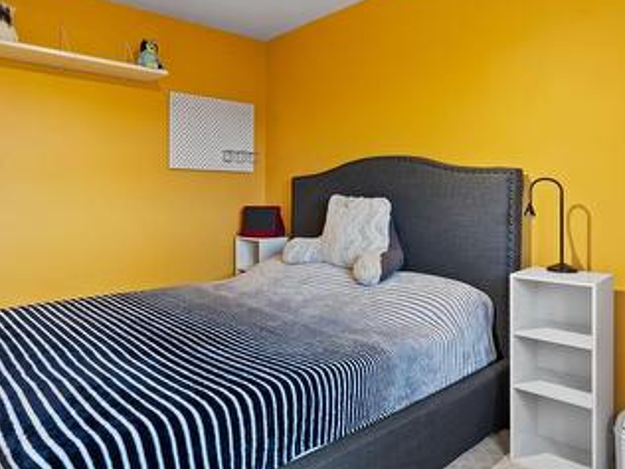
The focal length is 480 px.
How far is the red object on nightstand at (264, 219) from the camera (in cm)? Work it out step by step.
Opposite edges: (239, 222), (284, 222)
True size: about 36.4 cm
Size in the image = 284 - 239 = 45 px
Distance = focal length * true size / size in the image = 480 * 36.4 / 45 = 388.3 cm
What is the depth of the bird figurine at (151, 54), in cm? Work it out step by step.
Opposite edges: (150, 40), (150, 68)
True size: about 19.8 cm
Size in the image = 68 - 40 = 28 px
Distance = focal length * true size / size in the image = 480 * 19.8 / 28 = 339.4 cm
